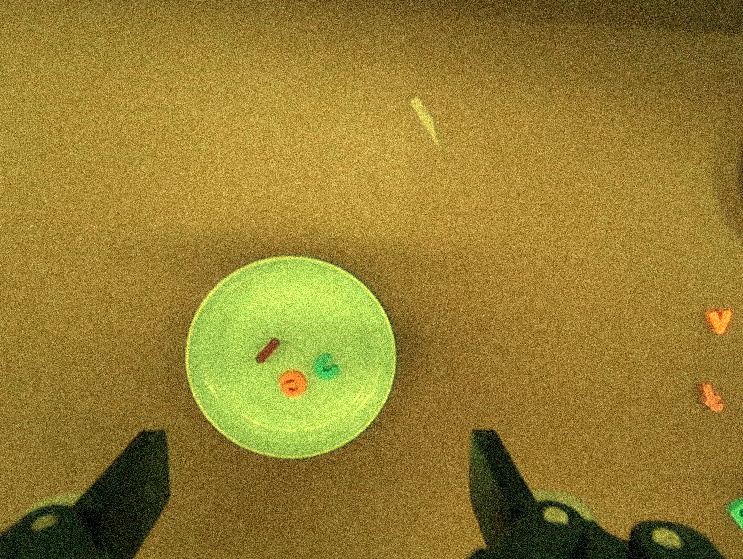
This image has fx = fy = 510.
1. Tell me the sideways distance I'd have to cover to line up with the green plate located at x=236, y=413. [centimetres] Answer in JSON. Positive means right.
{"right_cm": -10.5}
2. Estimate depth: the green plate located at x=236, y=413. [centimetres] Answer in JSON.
{"result_cm": 50.0}
